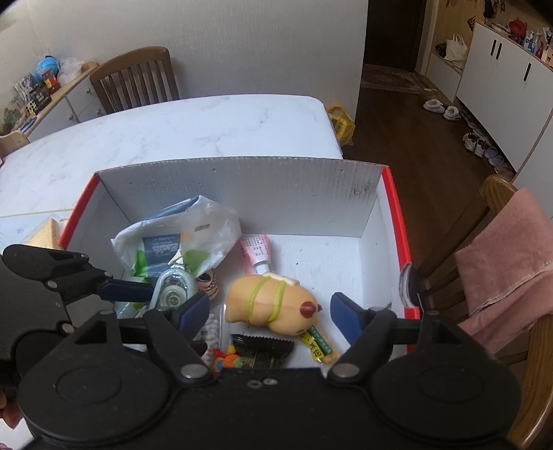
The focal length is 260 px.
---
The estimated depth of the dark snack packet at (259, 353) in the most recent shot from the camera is 19.8 cm.
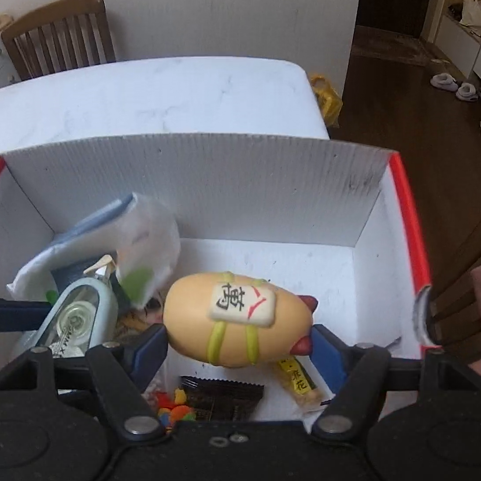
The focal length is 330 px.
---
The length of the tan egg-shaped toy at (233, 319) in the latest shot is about 6.4 cm.
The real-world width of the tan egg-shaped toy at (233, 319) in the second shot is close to 4.0 cm.
